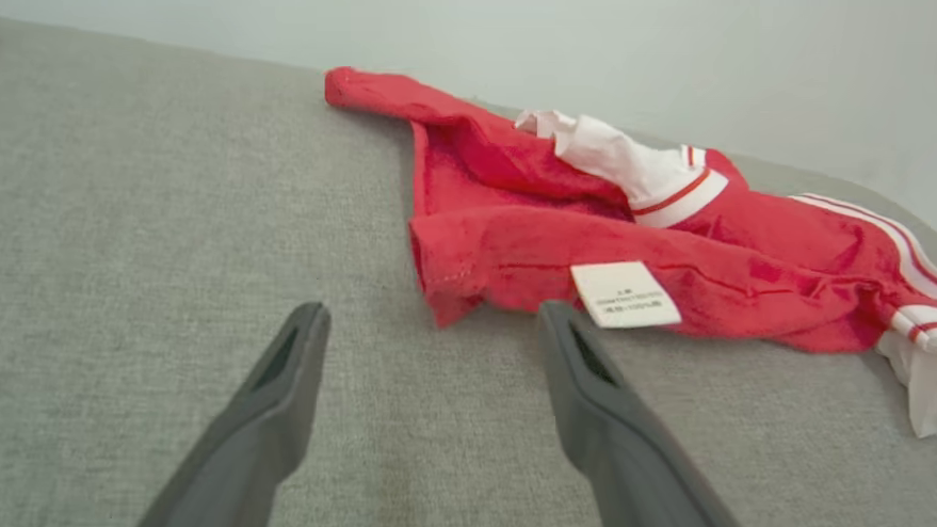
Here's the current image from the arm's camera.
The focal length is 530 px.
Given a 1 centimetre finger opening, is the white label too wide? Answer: yes
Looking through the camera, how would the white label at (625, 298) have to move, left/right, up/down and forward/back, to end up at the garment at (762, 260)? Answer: 9.2 centimetres right, 0.9 centimetres up and 7.0 centimetres forward
